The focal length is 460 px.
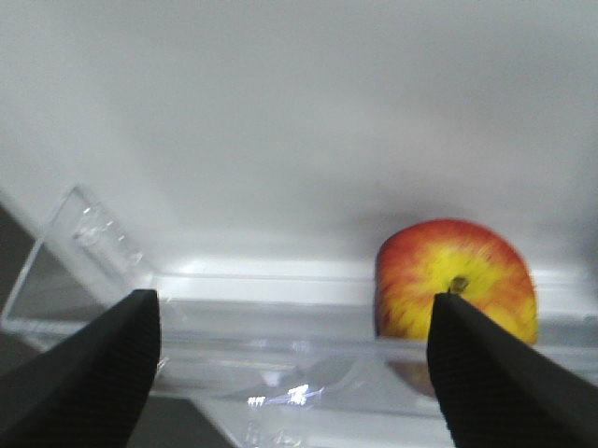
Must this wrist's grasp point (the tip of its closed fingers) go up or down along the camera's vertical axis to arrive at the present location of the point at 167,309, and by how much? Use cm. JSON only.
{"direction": "down", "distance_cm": 3.3}

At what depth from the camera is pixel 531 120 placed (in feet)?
0.59

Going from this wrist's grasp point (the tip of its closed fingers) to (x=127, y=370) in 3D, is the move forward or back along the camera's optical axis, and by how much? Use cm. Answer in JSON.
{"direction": "back", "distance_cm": 2.0}

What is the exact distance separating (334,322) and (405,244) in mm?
78

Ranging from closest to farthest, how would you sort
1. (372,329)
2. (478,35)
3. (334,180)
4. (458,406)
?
(458,406)
(478,35)
(334,180)
(372,329)

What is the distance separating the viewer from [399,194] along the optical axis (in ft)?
0.71

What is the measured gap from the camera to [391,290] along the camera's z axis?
190mm

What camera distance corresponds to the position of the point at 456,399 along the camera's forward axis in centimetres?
10.6

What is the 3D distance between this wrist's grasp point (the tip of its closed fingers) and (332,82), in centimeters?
10.1

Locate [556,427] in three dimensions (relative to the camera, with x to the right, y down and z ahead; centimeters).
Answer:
(3.8, 3.3, 6.9)

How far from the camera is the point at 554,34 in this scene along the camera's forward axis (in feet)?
0.51

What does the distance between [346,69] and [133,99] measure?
93mm

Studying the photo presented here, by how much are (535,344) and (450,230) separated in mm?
74

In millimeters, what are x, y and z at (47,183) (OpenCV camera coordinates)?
(-124, -12, 228)

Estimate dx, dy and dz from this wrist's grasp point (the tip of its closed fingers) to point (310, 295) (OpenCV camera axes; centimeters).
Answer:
(0.6, 1.9, 13.7)

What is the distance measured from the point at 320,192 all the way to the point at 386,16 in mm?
87

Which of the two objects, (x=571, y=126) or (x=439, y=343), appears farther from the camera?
(x=571, y=126)

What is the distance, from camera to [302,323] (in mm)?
257

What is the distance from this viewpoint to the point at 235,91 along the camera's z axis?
0.621 ft

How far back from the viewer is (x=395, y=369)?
0.675 ft

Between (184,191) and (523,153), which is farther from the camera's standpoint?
(184,191)

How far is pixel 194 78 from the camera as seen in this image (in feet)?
0.62

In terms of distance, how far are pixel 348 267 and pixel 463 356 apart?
156mm

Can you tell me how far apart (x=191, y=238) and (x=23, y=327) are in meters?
0.09

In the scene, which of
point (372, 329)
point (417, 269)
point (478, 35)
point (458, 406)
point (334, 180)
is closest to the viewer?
point (458, 406)

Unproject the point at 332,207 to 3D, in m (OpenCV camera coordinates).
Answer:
(0.016, 0.000, 0.226)

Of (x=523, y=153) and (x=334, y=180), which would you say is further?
(x=334, y=180)
